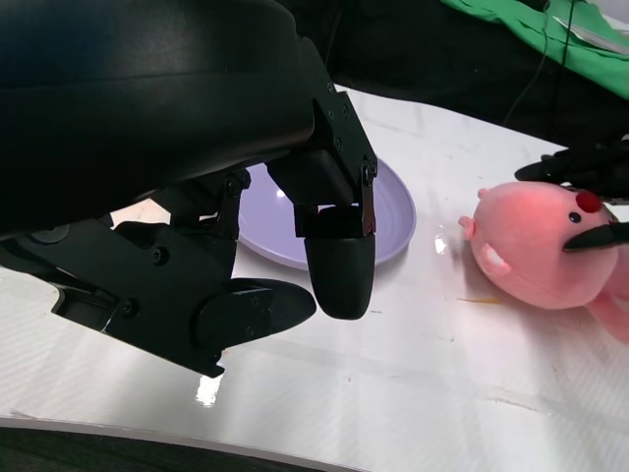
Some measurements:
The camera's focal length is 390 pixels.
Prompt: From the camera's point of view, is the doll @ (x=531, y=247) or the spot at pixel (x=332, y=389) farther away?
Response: the doll @ (x=531, y=247)

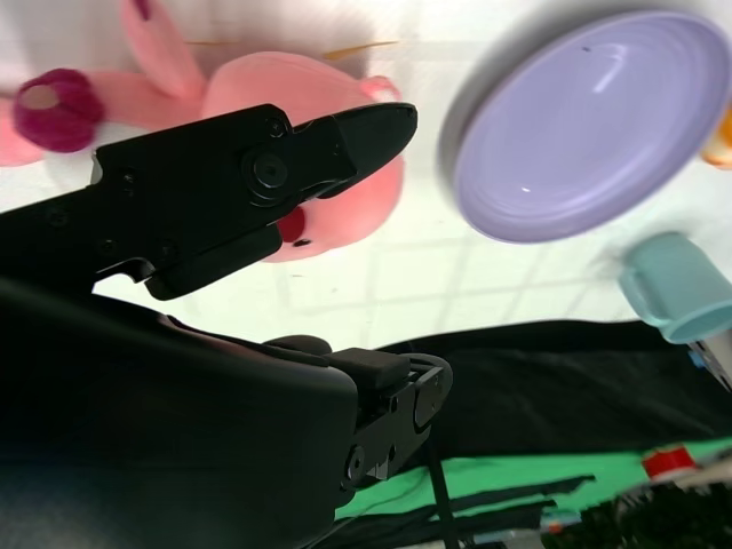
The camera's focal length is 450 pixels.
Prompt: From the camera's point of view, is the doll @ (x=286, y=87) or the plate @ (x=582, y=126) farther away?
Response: the plate

